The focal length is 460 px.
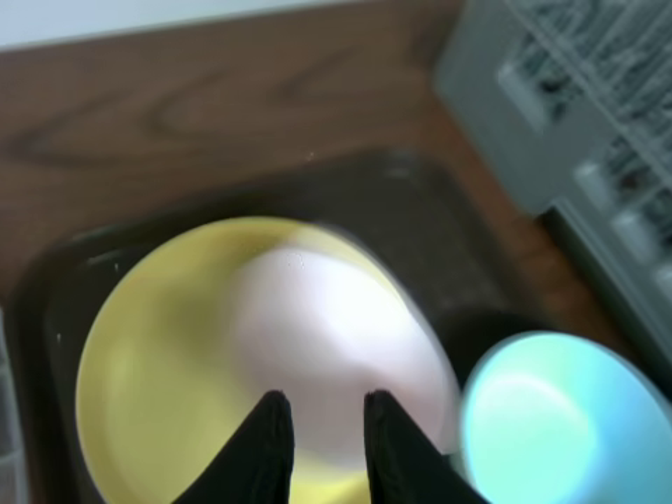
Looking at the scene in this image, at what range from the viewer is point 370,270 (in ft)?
0.939

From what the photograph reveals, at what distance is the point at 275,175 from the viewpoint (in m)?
0.324

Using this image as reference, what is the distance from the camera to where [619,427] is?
25.3cm

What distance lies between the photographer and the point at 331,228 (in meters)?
0.314

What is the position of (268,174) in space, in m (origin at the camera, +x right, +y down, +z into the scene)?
(-0.049, -0.056, 0.325)

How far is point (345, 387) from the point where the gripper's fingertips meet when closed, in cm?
17.3

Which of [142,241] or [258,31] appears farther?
[258,31]

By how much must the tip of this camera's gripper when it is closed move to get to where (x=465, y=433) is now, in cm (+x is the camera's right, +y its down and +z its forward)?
(6.5, 5.2, 12.1)

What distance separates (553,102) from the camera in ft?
0.993

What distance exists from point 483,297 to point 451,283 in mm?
23

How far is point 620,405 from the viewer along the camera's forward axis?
0.252m

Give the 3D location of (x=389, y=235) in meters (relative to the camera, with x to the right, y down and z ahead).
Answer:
(0.037, -0.011, 0.320)

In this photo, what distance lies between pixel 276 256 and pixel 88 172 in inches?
5.59

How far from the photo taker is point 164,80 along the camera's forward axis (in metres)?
0.350

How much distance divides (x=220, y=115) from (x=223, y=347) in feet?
0.591

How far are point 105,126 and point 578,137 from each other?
0.323 metres

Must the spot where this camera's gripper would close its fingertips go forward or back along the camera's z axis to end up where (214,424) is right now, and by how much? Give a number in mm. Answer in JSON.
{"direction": "forward", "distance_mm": 147}

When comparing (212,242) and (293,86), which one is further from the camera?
(293,86)

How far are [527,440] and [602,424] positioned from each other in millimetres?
43

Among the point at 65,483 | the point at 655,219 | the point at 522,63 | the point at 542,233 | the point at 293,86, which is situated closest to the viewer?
the point at 65,483

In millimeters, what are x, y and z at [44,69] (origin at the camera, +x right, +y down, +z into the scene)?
(-221, -138, 334)

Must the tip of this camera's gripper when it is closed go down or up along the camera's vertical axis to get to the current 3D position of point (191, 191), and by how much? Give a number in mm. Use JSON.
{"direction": "up", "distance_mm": 75}

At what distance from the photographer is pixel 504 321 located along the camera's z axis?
0.997ft

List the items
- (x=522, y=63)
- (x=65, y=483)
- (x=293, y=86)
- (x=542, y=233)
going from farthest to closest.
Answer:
(x=293, y=86) > (x=542, y=233) > (x=522, y=63) > (x=65, y=483)

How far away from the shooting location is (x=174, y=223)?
0.963 feet

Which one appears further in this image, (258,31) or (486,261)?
(258,31)

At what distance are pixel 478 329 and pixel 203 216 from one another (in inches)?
7.68
